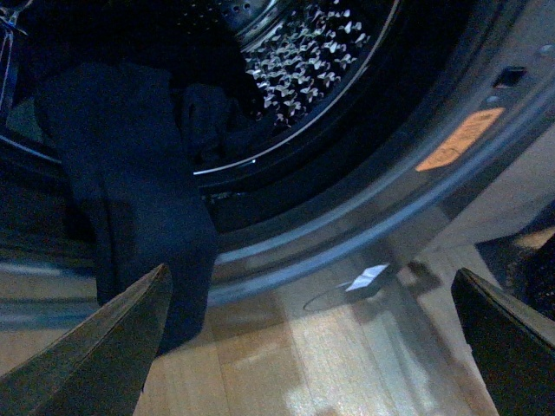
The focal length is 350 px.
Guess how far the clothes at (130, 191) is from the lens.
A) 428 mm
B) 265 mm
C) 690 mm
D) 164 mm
B
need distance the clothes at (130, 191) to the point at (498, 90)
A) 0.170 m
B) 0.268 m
B
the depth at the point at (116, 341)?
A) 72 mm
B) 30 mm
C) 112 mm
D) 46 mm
A
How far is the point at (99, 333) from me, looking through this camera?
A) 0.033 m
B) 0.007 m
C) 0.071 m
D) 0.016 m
C
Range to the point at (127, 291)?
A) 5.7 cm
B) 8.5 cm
B
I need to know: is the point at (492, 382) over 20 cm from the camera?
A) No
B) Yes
A
